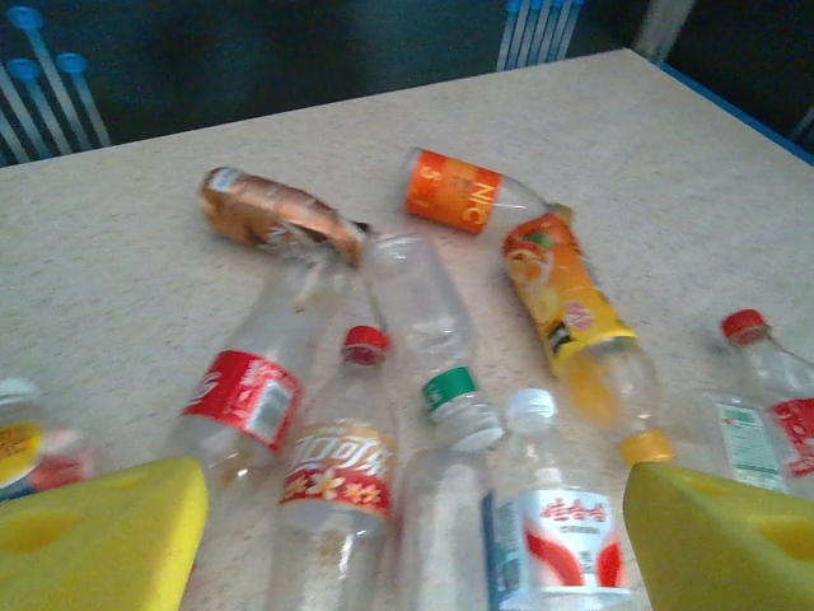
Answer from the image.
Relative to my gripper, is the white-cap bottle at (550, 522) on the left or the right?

Right!

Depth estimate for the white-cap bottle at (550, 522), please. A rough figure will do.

254mm.

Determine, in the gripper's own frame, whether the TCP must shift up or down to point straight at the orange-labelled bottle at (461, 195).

In gripper coordinates, pointing straight at the orange-labelled bottle at (461, 195) requires the gripper to move down.

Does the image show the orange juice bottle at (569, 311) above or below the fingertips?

In the image, the orange juice bottle at (569, 311) is above the fingertips.

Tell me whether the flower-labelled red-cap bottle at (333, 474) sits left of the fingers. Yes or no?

yes

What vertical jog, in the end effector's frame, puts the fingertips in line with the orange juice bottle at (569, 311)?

The up/down move of the end effector in its own frame that lines it up with the orange juice bottle at (569, 311) is 92mm down.

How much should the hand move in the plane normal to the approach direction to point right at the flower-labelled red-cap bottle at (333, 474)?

In gripper coordinates, pointing the fingers straight at the flower-labelled red-cap bottle at (333, 474) calls for a shift of 42mm to the left and 125mm down.

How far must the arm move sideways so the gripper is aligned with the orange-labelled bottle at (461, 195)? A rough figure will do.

For the orange-labelled bottle at (461, 195): 39mm to the right.

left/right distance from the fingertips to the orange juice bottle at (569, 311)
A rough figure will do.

About 110mm to the right, I think.

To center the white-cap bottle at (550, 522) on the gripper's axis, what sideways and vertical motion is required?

To center the white-cap bottle at (550, 522) on the tool axis, the gripper moves 70mm to the right and 142mm down.

